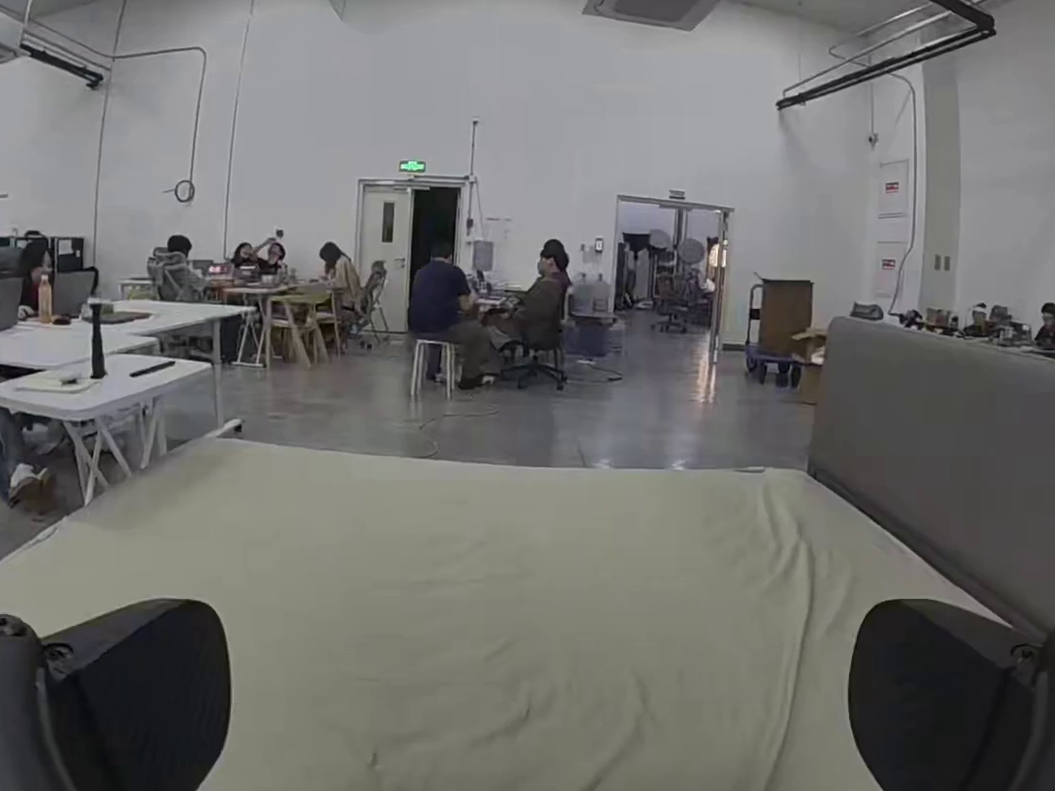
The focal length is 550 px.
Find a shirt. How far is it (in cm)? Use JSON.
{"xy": [439, 288], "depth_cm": 413.9}
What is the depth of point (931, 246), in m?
6.29
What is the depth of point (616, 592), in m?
0.96
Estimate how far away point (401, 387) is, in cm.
453.7
